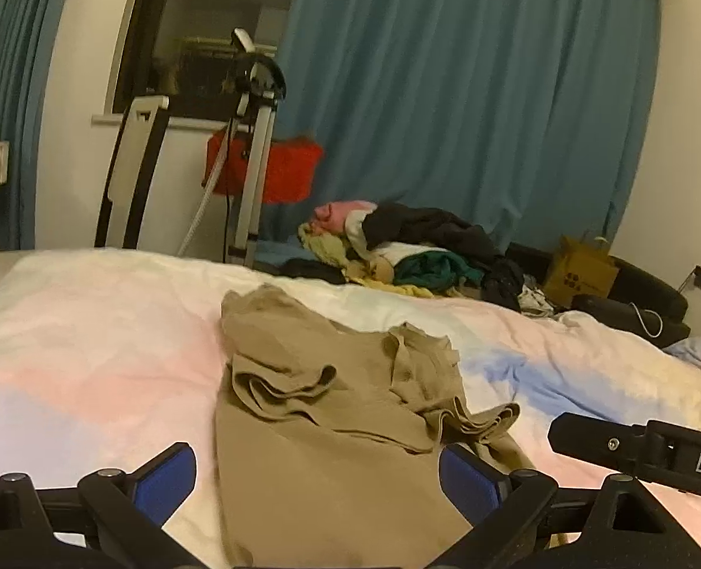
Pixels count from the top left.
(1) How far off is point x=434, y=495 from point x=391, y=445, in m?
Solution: About 0.06 metres, straight-line.
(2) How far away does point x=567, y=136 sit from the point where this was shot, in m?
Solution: Around 1.63 metres.
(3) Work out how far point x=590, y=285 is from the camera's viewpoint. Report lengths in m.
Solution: Its depth is about 1.68 metres.
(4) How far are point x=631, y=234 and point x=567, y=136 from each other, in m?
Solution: It's about 0.56 metres.
